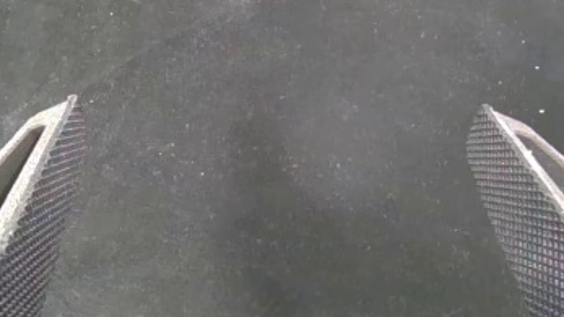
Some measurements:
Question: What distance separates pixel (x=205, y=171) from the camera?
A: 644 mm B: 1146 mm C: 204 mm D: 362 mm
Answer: C

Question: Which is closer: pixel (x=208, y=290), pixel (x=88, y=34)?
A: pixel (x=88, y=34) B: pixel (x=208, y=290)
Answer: B

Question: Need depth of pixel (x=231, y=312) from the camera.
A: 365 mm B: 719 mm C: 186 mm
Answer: C

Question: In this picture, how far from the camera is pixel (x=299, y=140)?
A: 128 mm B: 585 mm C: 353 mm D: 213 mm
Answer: D

